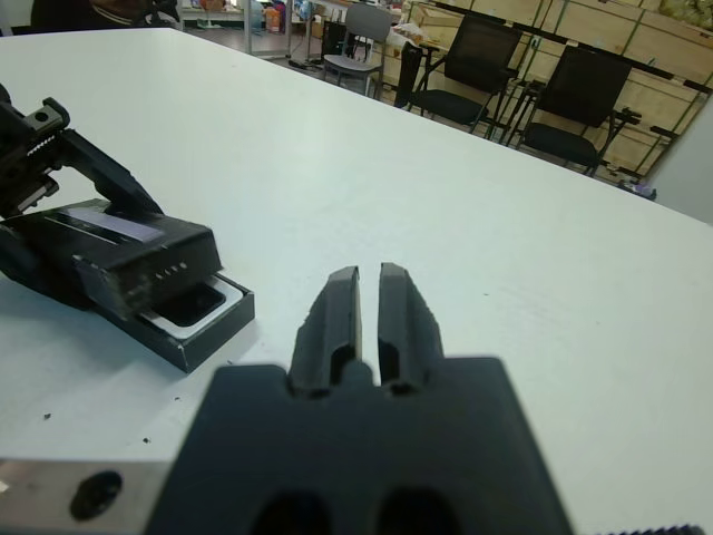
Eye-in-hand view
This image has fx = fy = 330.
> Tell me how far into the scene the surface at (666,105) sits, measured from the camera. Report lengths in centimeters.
178.4 cm
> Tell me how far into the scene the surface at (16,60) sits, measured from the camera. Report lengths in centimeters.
43.3 cm
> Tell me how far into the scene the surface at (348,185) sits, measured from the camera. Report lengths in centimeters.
32.3 cm
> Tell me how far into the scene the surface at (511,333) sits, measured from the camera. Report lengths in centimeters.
21.2 cm
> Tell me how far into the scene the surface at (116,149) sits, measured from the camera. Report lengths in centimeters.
28.9 cm
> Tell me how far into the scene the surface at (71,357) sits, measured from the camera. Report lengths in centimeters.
14.7 cm
